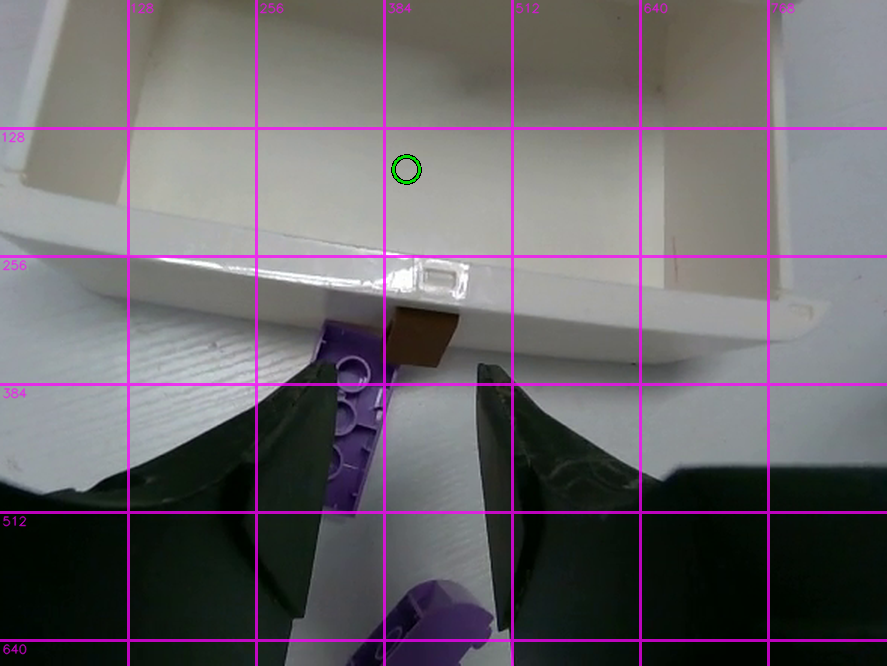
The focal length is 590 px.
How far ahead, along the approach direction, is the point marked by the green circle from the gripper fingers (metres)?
around 0.127 m

